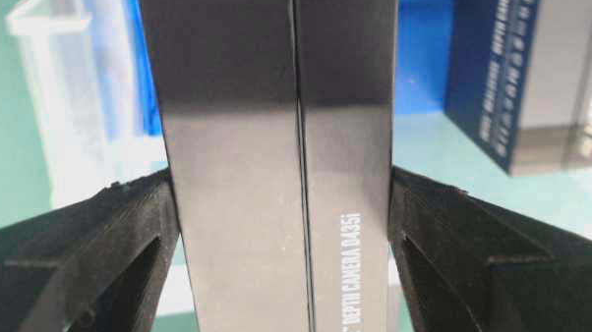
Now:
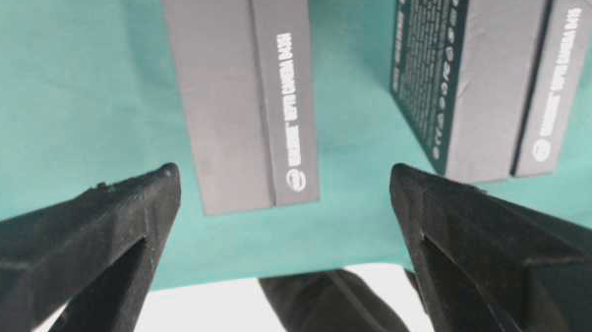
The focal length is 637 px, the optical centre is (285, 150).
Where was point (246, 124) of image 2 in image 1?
out of view
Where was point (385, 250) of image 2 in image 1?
out of view
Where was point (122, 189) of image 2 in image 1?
on the gripper
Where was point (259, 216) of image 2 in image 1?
out of view
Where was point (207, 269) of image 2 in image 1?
out of view
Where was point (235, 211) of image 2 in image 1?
out of view
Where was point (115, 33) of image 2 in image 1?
hidden
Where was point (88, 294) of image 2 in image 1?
on the gripper
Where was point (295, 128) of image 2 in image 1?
out of view
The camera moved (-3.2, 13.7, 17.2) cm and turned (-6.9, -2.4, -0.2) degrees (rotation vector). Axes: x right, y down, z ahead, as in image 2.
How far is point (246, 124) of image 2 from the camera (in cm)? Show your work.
In image 1: out of view, so can't triangulate
Depth by eye ≈ 26.0 cm
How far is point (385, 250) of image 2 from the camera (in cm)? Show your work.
In image 1: out of view, so can't triangulate
Depth by eye ≈ 43.8 cm
